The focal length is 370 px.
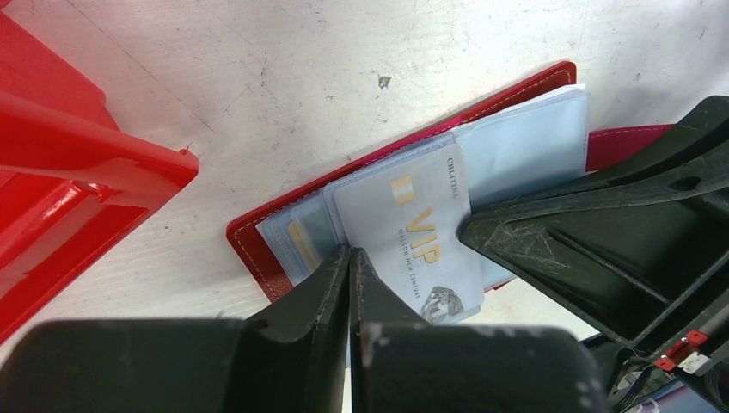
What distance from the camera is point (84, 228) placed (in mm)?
86

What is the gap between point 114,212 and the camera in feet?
0.29

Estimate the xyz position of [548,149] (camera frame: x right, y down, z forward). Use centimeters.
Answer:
(7.9, -2.6, 15.7)

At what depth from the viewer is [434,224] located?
15.7cm

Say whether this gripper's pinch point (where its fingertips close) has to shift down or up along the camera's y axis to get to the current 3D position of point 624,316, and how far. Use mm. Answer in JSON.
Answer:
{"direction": "down", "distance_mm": 25}

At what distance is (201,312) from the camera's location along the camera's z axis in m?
0.15

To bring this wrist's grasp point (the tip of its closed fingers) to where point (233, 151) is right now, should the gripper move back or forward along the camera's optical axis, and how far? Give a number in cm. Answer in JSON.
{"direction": "back", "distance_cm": 2.3}

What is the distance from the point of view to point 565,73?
158 millimetres

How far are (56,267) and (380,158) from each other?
0.10m

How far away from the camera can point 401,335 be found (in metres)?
0.03

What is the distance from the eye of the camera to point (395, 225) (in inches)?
5.98

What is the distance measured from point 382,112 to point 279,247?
0.214ft

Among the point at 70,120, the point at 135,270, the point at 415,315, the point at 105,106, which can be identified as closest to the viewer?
the point at 70,120

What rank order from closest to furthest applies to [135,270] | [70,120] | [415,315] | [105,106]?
[70,120] → [415,315] → [105,106] → [135,270]

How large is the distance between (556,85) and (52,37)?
6.98 inches

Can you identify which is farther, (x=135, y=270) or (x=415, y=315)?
(x=135, y=270)

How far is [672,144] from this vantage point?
151 millimetres

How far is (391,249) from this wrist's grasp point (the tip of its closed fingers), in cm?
1.8

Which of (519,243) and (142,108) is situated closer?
(142,108)

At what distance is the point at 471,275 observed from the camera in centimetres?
17.5

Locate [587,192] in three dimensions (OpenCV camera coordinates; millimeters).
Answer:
(89, -7, 146)

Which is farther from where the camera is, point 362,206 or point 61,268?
point 362,206

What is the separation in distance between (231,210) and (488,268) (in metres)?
0.12

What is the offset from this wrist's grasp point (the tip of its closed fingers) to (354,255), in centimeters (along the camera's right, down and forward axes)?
(0.2, -0.1, -1.8)

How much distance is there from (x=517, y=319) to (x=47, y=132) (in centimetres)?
25.5

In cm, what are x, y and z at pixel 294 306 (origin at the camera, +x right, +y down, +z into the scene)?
(-1.5, 2.2, 8.5)
